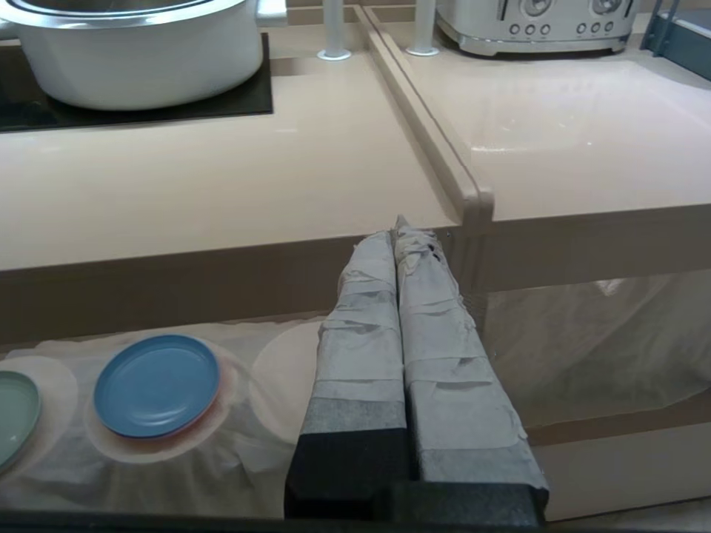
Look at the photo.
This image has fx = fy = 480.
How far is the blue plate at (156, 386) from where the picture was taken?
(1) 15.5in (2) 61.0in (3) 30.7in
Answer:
3
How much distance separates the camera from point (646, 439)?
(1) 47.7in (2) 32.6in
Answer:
2
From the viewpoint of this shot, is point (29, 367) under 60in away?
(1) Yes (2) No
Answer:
1
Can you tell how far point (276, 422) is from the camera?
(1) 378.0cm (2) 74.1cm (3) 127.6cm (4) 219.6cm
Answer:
2
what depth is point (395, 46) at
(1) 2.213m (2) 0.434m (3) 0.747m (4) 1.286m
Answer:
3
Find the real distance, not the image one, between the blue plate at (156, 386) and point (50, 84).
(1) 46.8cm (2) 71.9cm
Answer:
1
